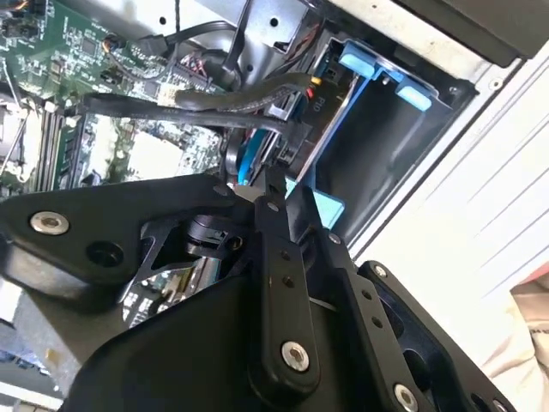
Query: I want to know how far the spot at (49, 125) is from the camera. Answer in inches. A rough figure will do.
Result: 12in
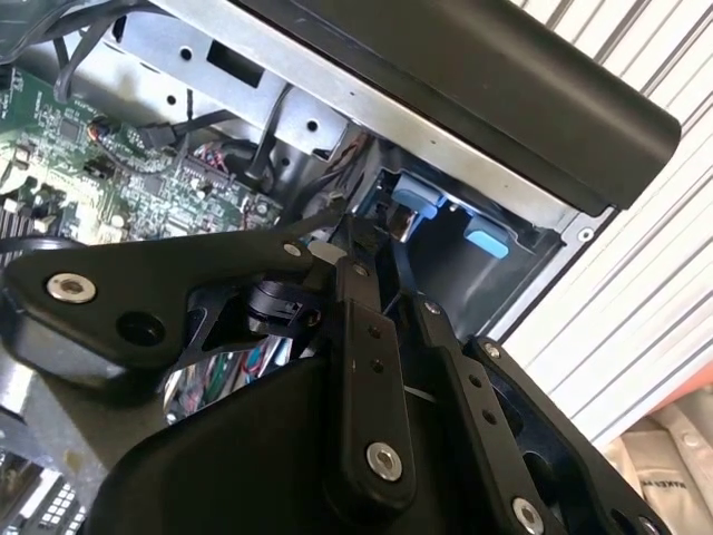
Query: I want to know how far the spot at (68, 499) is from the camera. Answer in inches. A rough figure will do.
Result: 14in
